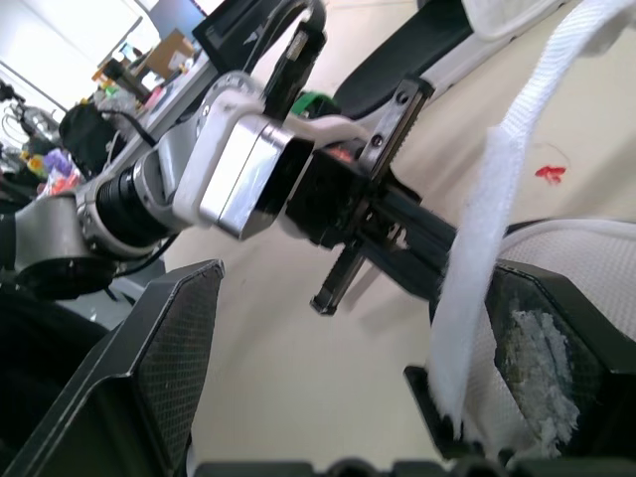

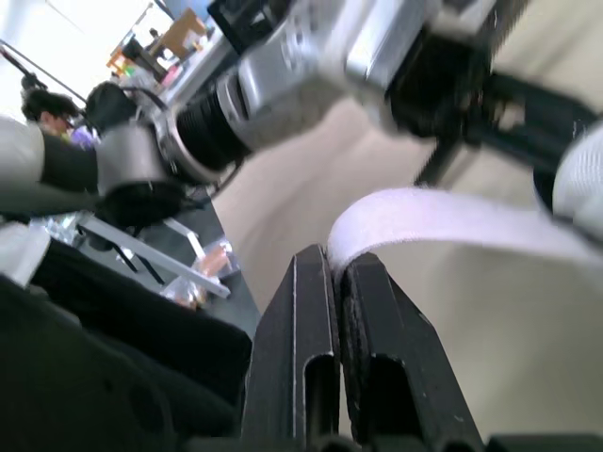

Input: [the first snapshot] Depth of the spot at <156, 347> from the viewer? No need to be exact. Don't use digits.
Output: seven centimetres
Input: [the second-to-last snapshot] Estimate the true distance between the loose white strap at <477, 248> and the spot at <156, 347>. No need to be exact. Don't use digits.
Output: seven centimetres
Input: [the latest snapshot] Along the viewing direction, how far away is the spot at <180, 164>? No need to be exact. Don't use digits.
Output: twenty-eight centimetres
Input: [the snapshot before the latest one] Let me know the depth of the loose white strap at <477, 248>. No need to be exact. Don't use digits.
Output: eight centimetres
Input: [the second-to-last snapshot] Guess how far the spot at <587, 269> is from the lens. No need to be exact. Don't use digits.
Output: ten centimetres
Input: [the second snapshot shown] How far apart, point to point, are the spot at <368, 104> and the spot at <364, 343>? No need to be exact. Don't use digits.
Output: thirteen centimetres
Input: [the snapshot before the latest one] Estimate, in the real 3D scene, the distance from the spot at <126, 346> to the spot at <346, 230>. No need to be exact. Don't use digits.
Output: eleven centimetres
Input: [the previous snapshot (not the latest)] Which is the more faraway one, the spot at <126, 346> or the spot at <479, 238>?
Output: the spot at <479, 238>
